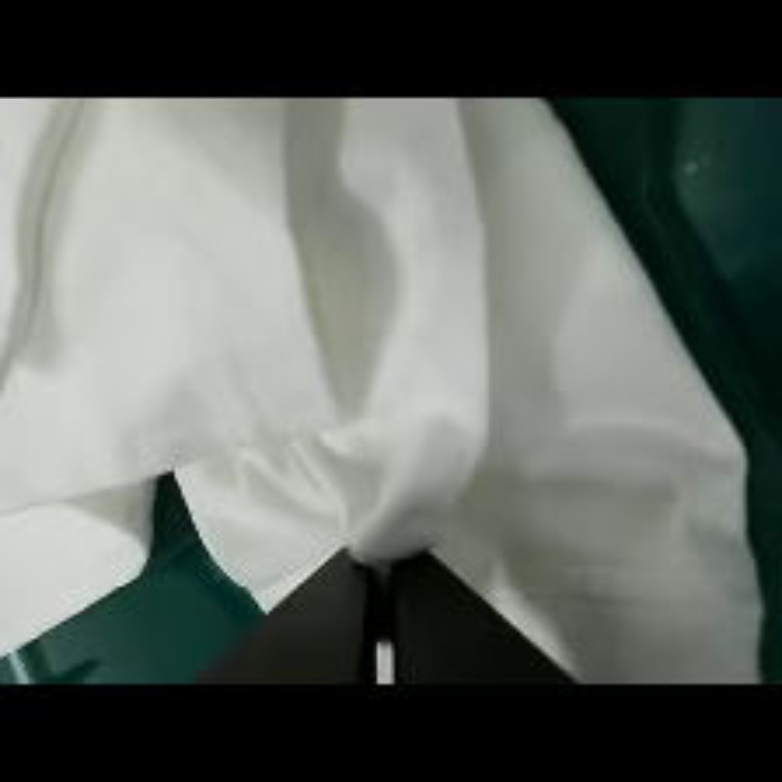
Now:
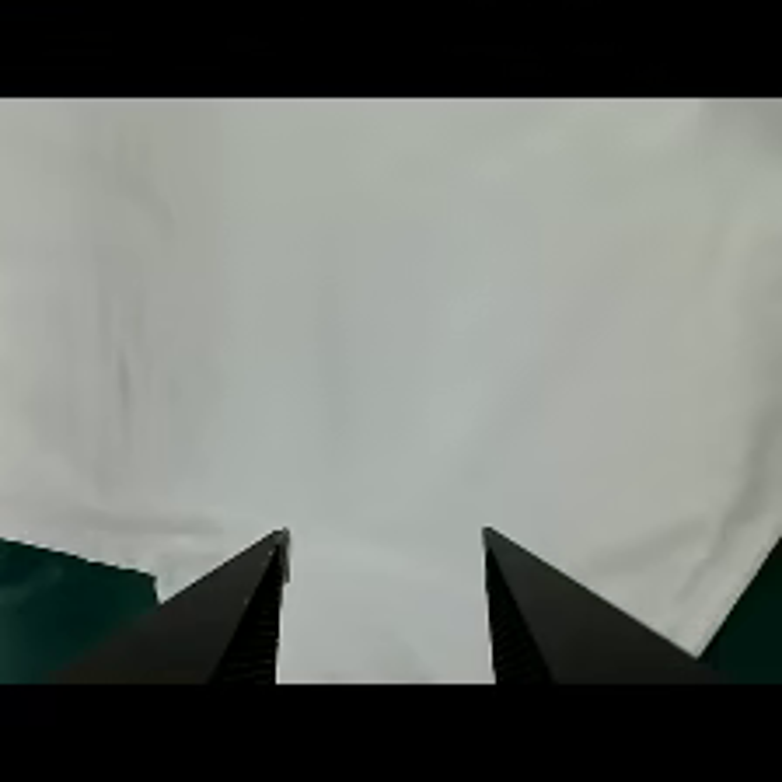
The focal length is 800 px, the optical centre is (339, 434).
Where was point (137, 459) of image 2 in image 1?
out of view
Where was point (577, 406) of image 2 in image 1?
out of view
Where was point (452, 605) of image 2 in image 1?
out of view
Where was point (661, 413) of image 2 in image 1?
out of view
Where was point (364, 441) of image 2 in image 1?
out of view
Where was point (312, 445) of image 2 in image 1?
out of view
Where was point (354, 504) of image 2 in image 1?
out of view
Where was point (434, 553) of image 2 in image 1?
out of view
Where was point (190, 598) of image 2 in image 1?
on the gripper
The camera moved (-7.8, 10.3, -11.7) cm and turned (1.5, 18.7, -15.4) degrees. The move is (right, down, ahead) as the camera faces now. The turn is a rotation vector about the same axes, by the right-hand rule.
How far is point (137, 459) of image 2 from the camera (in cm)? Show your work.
Same point in image 1: out of view, so can't triangulate
Estimated depth ≈ 38.5 cm
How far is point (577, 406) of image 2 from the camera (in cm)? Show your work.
Same point in image 1: out of view, so can't triangulate
Estimated depth ≈ 30.7 cm
